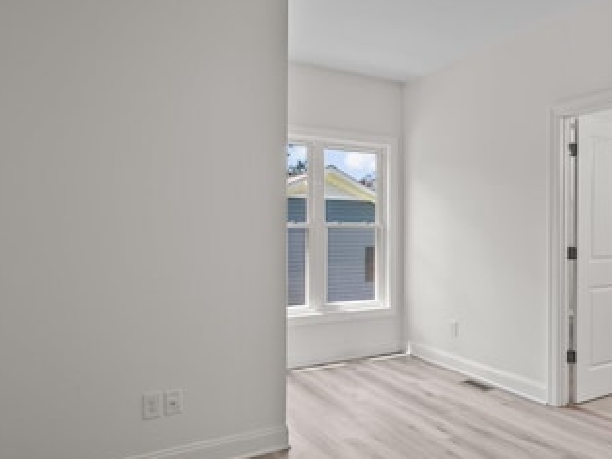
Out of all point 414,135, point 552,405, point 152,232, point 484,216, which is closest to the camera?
point 152,232

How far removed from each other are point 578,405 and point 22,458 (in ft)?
10.3

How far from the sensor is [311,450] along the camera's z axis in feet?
9.99

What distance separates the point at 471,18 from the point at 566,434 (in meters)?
2.74

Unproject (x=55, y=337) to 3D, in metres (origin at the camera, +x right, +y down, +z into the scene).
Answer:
(-1.06, 0.48, 2.71)

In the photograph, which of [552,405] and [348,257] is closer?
[552,405]

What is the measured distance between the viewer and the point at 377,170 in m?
5.25

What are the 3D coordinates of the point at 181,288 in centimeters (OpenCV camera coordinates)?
(-58, 30, 292)

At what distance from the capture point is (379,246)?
5246 millimetres

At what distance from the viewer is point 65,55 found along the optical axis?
275 centimetres

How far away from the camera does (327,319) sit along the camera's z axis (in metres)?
4.93

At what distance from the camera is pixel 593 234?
3586 mm

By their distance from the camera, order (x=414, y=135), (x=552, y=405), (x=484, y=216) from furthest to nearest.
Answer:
(x=414, y=135), (x=484, y=216), (x=552, y=405)

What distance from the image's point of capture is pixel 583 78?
10.7ft

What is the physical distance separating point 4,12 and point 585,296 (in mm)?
3560

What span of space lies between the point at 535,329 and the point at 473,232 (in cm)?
97

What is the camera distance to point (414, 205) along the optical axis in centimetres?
507

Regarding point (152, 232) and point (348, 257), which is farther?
point (348, 257)

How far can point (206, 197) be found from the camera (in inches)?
117

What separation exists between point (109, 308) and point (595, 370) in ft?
10.1

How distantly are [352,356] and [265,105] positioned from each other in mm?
2746

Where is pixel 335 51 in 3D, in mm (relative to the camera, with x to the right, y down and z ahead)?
(269, -1413, 4482)

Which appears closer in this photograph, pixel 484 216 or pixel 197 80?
pixel 197 80
